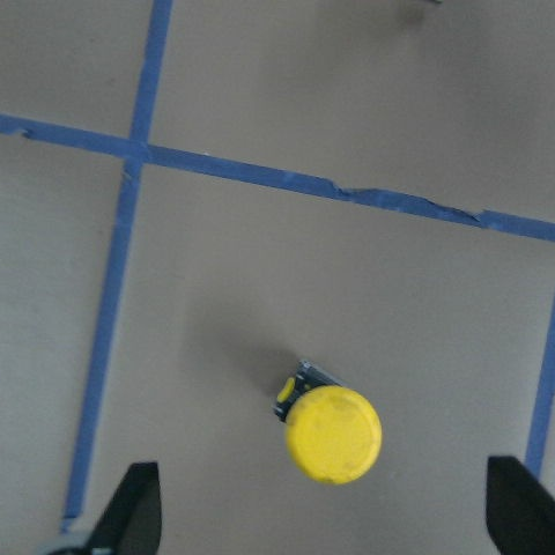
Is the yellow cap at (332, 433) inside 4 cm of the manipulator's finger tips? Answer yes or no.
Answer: no
